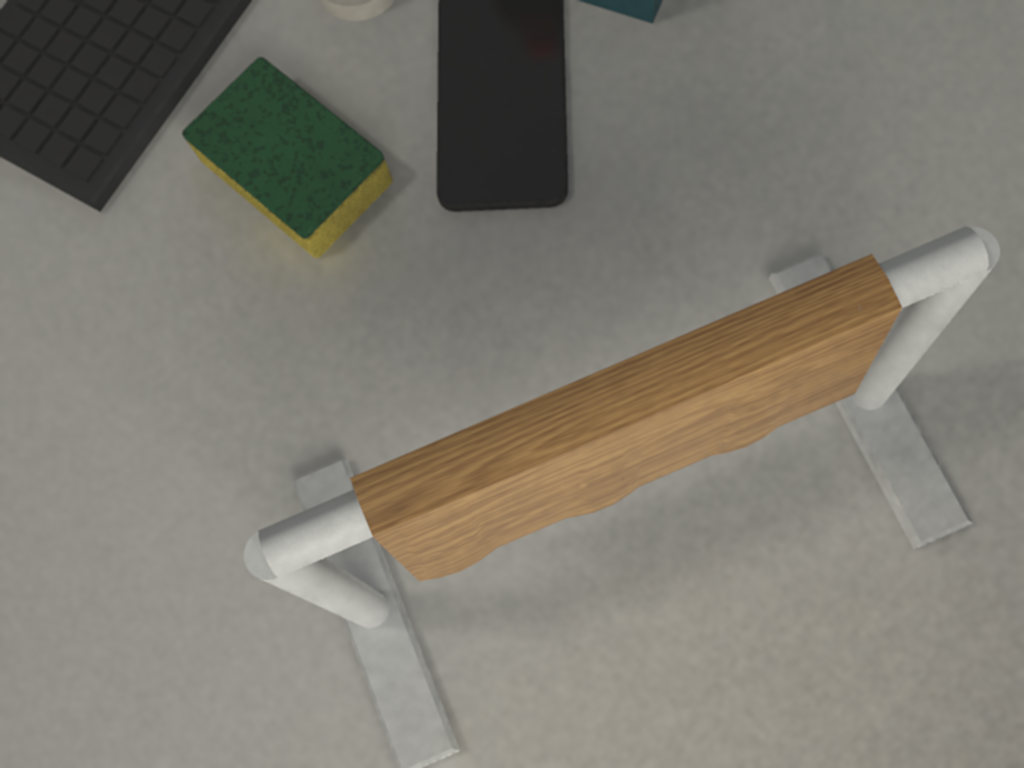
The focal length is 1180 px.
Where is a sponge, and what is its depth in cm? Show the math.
Pixel: (289, 156)
Edge pixels: (219, 95), (360, 215)
Span in pixels = √((360 − 219)² + (215 − 95)²) = 185 px
Actual span ≈ 10.4 cm
Depth = focal length × actual span ÷ span in pixels = 1180 × 10.4 ÷ 185 = 66.3 cm
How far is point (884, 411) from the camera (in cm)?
59.9
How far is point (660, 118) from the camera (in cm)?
67.1
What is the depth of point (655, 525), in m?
0.604
